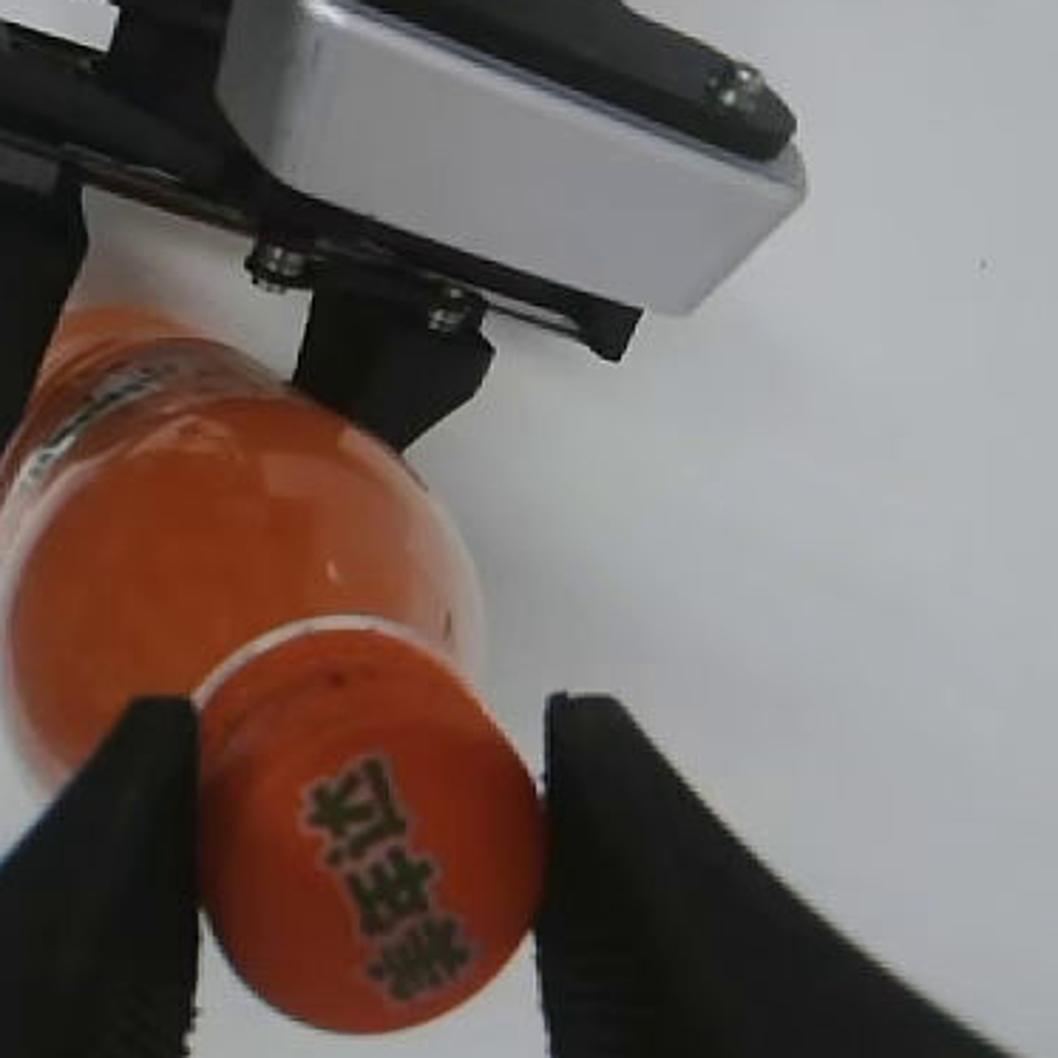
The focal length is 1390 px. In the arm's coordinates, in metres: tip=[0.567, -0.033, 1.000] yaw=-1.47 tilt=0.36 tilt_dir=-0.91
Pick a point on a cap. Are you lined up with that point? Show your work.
Cap: at (370, 863)
Spot straight below the gripper: (375, 812)
Offset right in the image ~ -0.003 m
Offset up in the image ~ -0.001 m
Image right, in the arm's axes = (cos(yaw), sin(yaw)) = (cos(-1.47), sin(-1.47)) = (0.101, -0.995)
Image up, in the arm's axes = (-sin(yaw), cos(yaw)) = (0.995, 0.101)
Move = offset right * image right + offset up * image up = -0.003 * (0.101, -0.995) + (-0.001) * (0.995, 0.101) = (-0.001, 0.003) m
Goal = tip + move = (0.567, -0.033) + (-0.001, 0.003) = (0.566, -0.030) m
Length of the move = sqrt((-0.001)**2 + 0.003**2) = 0.003 m
Lined up (within 0.02 m)? 0.003 < 0.02, so yes
